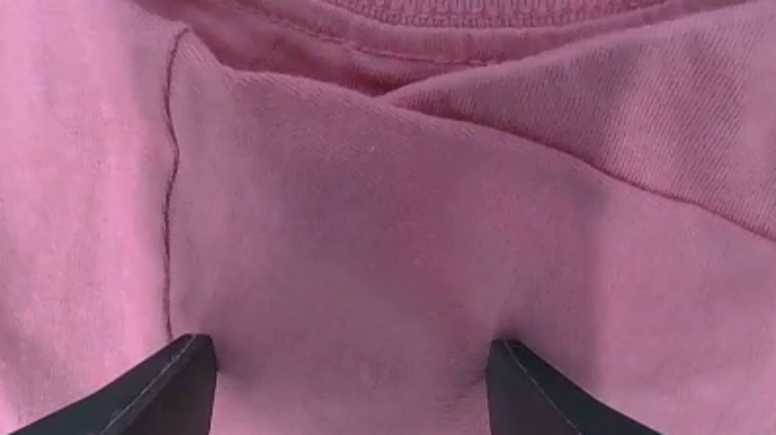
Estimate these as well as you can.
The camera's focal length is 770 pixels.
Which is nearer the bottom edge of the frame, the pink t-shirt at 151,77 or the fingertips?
The fingertips.
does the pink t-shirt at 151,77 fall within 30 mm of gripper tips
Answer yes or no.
No.
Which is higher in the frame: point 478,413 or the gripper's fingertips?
The gripper's fingertips.
